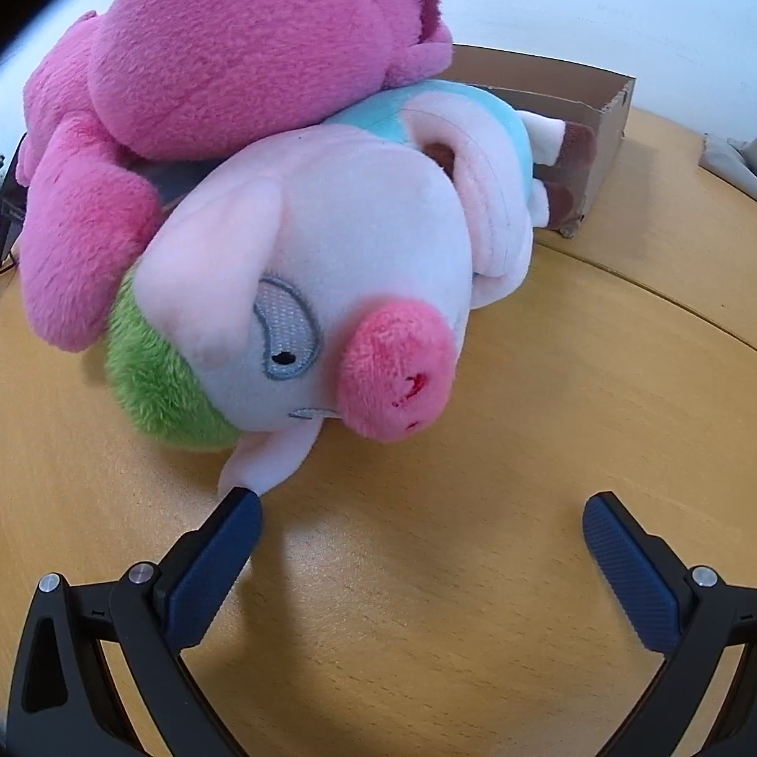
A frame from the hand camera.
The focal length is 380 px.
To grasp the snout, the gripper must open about 2.3 cm.
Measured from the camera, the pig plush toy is 6.9 cm away.
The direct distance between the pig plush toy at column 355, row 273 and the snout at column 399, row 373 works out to 2.1 cm.
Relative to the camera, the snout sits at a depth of 6.7 cm.
